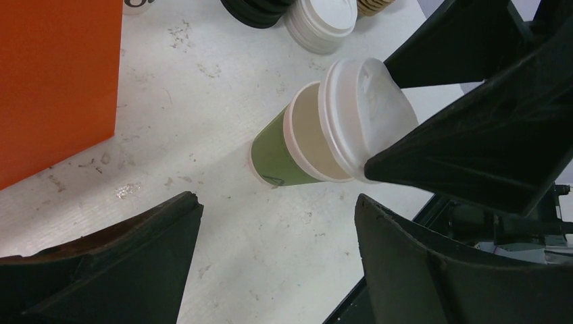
[INFO] sideways move to the white lid at column 367, row 114: 5 cm to the right
[INFO] the white lid at column 367, row 114 ahead of fingertips along the approach axis: 6 cm
